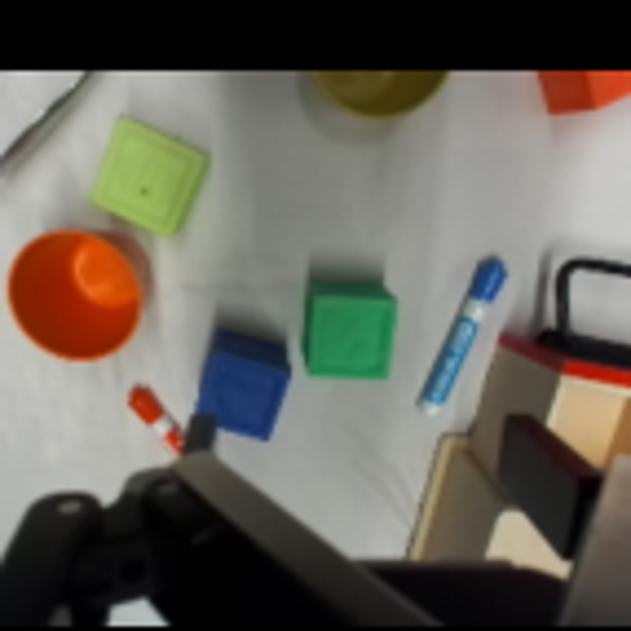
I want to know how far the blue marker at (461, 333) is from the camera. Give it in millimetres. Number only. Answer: 406
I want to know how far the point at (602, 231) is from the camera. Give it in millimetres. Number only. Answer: 409
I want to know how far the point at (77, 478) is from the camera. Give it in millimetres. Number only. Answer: 419
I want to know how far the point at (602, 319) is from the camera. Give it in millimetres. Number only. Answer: 427
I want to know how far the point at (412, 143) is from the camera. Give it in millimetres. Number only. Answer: 380
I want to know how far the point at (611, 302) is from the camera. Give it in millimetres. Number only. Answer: 424
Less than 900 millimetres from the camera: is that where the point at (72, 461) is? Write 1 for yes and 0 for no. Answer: 1
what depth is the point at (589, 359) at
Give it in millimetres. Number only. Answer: 375
